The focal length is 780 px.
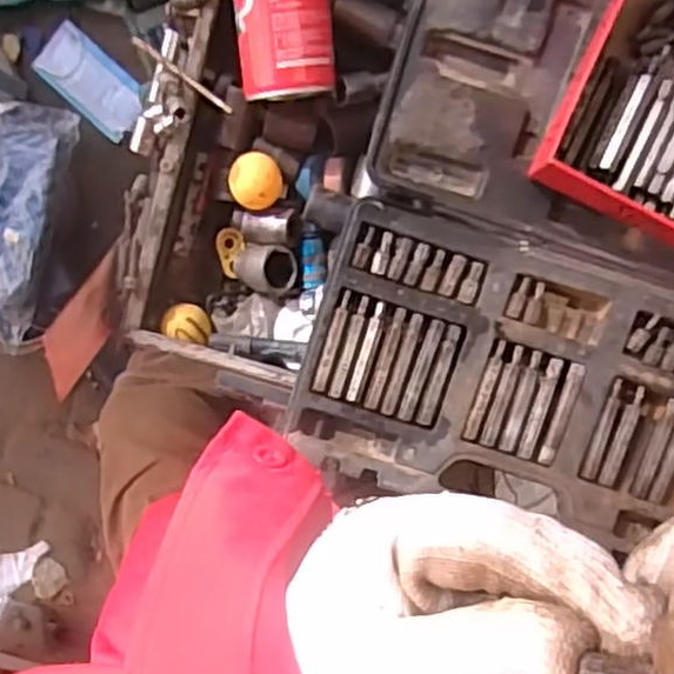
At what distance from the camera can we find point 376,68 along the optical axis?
2.047 ft

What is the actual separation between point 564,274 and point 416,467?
0.167 metres

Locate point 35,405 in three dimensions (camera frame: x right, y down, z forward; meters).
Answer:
(-0.506, 0.122, 1.288)

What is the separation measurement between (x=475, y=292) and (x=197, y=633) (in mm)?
391

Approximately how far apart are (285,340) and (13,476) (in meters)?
0.870

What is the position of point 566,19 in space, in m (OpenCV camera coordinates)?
(0.150, -0.200, 0.582)

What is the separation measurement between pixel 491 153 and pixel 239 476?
365mm

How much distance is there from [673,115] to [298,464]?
383 mm

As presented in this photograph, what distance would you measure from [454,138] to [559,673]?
46.1cm

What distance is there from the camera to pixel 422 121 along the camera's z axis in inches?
22.77

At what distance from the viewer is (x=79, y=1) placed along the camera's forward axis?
1.299 m

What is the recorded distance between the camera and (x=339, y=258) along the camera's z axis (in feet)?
1.874

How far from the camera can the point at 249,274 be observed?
62.1 cm

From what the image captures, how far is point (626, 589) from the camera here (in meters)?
0.174

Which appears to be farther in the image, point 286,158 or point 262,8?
point 286,158

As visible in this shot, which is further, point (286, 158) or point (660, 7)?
point (286, 158)

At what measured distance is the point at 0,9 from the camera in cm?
130.5

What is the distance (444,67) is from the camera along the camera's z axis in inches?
22.96

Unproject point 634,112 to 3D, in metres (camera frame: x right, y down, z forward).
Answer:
(0.188, -0.134, 0.549)

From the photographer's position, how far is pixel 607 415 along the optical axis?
1.853 ft
